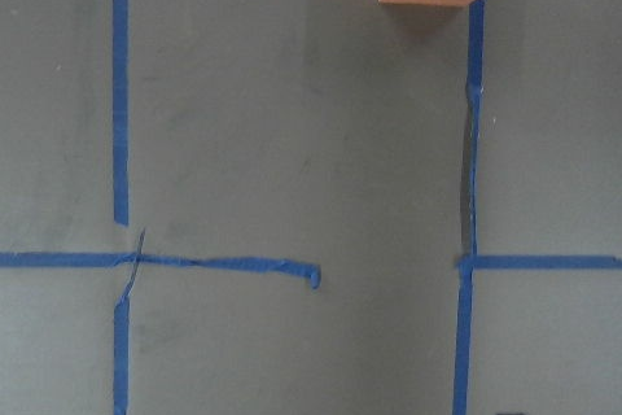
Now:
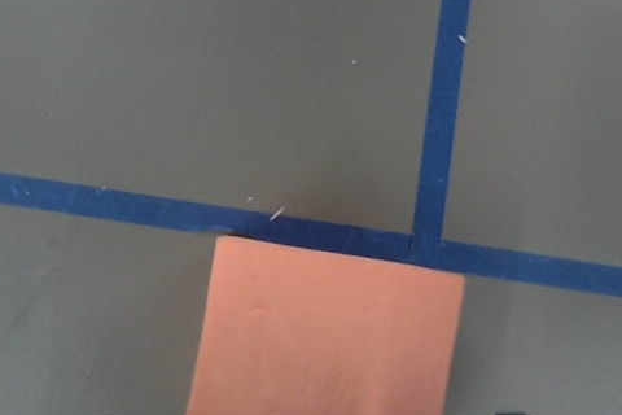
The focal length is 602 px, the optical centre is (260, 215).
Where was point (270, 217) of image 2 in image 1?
out of view
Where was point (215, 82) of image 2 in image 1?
out of view
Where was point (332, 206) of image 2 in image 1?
out of view
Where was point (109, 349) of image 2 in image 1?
out of view
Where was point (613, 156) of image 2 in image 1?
out of view
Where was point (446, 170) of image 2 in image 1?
out of view
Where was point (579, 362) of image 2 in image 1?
out of view
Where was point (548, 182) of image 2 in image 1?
out of view
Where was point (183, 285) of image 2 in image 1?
out of view
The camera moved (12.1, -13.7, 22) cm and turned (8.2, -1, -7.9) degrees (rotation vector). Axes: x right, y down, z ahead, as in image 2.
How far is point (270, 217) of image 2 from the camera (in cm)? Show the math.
In image 1: out of view, so can't triangulate
Depth by eye ≈ 19.8 cm
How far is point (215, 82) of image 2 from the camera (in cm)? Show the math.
In image 1: out of view, so can't triangulate
Depth by eye ≈ 19.9 cm
